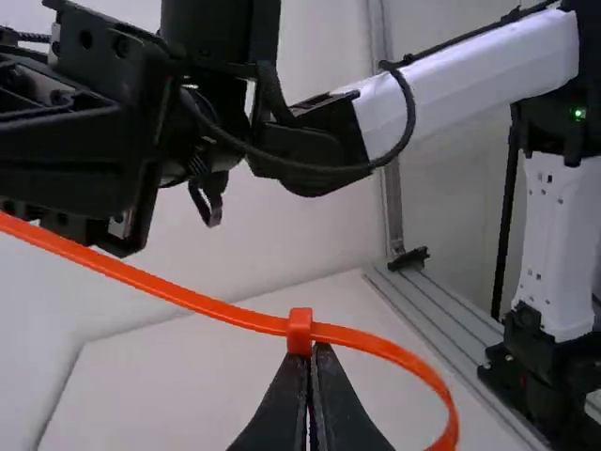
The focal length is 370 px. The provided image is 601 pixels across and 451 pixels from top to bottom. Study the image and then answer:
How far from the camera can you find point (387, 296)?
80.0cm

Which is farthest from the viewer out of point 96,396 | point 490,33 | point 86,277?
point 86,277

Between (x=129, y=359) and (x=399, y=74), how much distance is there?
77.5 cm

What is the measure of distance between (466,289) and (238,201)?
0.730m

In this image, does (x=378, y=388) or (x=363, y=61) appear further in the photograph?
(x=363, y=61)

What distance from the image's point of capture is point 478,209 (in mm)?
1012

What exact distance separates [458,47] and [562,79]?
9.0cm

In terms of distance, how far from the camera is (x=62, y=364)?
75.4cm

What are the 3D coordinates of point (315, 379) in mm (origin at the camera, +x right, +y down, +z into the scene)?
(1, 30, 73)

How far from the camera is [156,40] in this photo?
0.139 meters

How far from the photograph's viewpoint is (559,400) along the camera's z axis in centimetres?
41.8

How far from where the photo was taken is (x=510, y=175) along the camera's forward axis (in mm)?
733

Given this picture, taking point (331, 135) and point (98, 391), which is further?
point (98, 391)

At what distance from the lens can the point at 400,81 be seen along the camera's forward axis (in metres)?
0.248

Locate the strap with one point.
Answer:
[188, 296]

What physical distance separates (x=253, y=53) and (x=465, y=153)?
839mm

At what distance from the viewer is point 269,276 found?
36.15 inches

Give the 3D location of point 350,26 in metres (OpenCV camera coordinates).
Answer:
(0.088, -0.424, 0.764)
